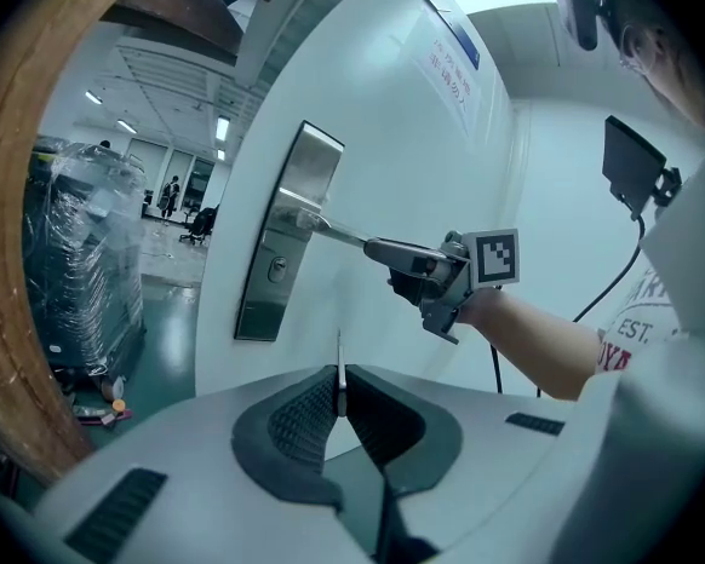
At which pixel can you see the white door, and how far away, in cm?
[436, 173], 37.3 cm

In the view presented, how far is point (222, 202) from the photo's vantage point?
17.8 centimetres

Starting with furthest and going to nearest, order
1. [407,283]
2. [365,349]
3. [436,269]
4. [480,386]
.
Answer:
[480,386], [365,349], [407,283], [436,269]

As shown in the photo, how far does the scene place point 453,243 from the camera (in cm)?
21.7

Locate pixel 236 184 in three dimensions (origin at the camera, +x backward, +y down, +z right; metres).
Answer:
(-0.181, -0.118, -0.138)

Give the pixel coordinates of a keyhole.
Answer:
[275, 271]

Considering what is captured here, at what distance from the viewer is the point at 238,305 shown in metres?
0.234

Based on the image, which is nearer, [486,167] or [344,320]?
[344,320]

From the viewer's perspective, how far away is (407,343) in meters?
0.569

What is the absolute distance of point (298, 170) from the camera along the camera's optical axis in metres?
0.210

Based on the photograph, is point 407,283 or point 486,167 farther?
point 486,167

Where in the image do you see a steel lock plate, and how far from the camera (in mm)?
(281, 230), 230 mm

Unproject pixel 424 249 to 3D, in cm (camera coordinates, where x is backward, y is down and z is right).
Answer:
(-20.9, -3.8, 8.6)

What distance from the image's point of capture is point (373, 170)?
0.926 feet

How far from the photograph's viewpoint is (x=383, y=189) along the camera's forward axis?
0.308 meters

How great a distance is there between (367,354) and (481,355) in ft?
1.956

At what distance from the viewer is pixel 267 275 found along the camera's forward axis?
24.1 centimetres

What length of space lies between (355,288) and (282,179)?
0.746 feet

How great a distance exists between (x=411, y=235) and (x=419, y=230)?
31 mm

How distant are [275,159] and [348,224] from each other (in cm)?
14.8

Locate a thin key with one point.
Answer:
[340,354]
